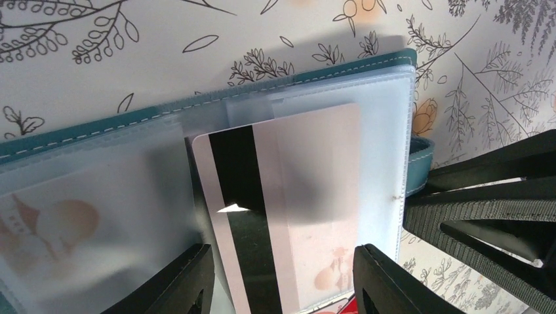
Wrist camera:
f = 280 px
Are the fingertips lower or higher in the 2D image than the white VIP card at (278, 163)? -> lower
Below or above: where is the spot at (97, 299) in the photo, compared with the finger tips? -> below
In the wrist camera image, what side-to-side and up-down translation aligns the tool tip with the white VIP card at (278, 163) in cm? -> 0 left, 3 up
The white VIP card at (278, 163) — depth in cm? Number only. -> 9
